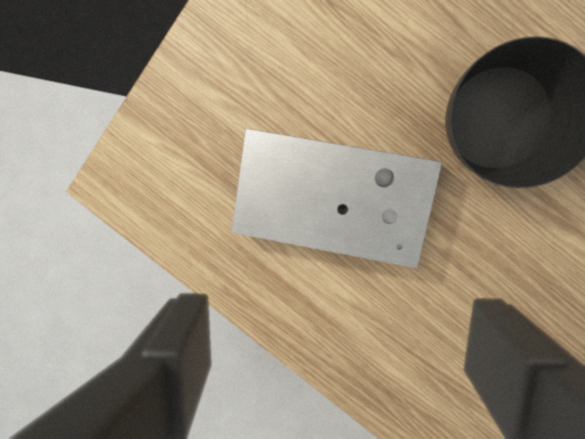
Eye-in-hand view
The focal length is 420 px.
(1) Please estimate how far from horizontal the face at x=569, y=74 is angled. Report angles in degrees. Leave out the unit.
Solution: 79
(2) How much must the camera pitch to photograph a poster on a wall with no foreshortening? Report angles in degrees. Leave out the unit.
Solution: 77
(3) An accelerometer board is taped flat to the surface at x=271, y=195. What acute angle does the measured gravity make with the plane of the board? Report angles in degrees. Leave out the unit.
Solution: 90
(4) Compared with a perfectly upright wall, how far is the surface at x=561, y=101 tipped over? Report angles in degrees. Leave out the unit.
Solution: 15
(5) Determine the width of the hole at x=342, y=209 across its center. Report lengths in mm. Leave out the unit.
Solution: 11
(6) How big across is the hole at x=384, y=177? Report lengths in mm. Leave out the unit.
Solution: 18
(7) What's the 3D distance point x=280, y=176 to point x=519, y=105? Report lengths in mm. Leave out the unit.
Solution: 236
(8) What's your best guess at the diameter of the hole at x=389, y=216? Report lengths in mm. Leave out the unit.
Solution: 14
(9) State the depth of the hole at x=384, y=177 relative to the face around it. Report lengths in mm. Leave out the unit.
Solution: 22
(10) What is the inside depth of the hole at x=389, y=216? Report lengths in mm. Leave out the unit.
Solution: 8
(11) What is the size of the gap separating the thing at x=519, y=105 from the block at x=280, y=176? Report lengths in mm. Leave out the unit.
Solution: 12
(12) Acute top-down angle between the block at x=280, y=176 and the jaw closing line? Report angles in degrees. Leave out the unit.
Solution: 9
